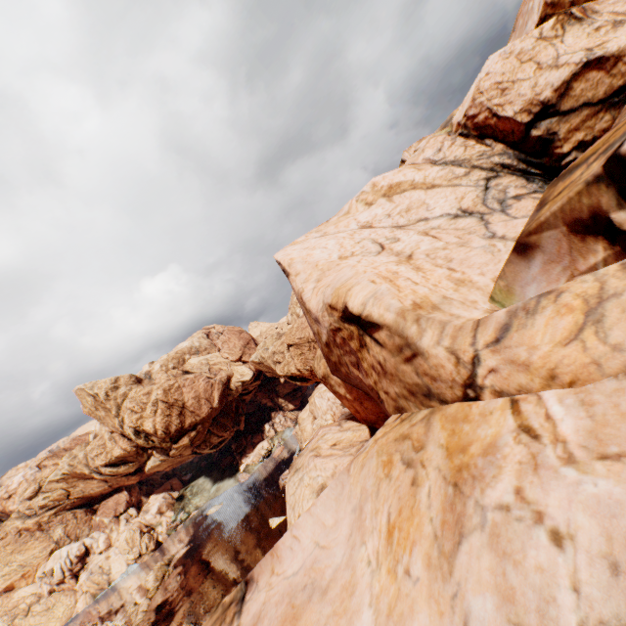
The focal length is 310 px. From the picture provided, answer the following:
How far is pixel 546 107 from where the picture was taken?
14.0 m

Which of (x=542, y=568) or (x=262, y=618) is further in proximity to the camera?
(x=262, y=618)

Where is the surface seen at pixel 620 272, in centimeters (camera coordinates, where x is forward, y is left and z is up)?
(550, -541, 71)

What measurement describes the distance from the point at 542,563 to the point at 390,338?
513 centimetres

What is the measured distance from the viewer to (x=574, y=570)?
3504 millimetres

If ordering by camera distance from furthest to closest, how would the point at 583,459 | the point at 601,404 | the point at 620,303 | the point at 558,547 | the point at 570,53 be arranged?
the point at 570,53 → the point at 620,303 → the point at 601,404 → the point at 583,459 → the point at 558,547

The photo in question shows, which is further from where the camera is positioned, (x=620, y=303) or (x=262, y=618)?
(x=262, y=618)

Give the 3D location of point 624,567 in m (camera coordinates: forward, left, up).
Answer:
(3.21, -3.19, -2.61)

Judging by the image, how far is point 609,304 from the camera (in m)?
5.21

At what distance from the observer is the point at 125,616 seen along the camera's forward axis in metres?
57.2

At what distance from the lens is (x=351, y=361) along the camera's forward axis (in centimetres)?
1084

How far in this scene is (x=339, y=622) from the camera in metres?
5.50

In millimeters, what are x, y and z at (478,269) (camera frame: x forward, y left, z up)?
(10398, -5508, 1446)

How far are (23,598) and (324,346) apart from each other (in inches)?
4709

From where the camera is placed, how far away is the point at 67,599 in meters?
77.6

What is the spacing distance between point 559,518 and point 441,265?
8.59 metres

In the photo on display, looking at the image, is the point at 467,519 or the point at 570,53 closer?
the point at 467,519

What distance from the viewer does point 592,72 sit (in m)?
12.7

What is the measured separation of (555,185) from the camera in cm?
769

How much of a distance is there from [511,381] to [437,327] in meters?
1.87

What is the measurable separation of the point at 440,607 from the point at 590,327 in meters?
4.94

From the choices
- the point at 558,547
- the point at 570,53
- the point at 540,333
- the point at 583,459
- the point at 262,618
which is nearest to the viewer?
the point at 558,547

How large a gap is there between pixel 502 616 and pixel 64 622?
377 ft
